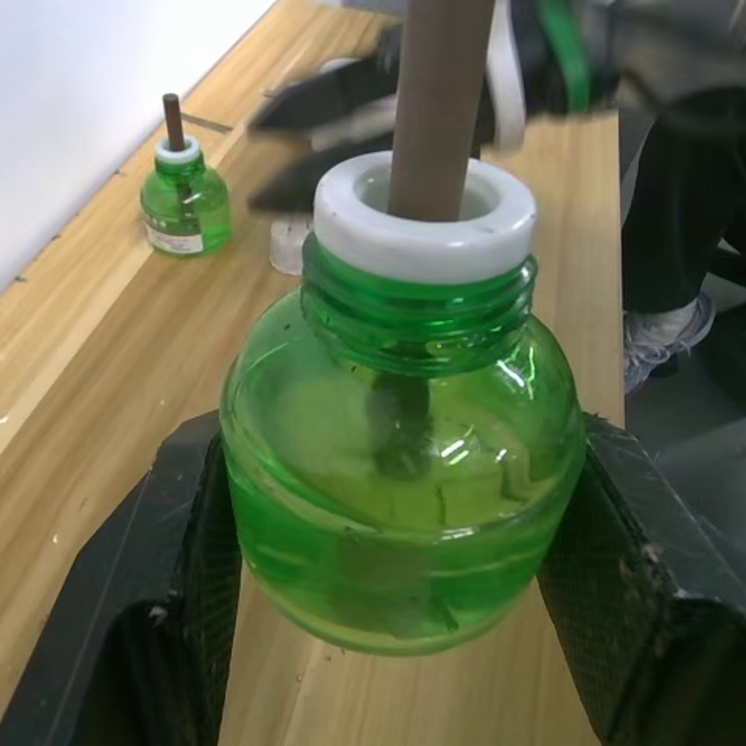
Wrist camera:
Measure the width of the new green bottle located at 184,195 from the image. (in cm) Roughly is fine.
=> 4 centimeters.
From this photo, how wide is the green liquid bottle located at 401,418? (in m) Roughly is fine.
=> 0.04 meters.
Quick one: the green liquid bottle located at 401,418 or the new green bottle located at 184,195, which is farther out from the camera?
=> The new green bottle.
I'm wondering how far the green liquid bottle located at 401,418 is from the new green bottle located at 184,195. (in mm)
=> 247 millimeters.
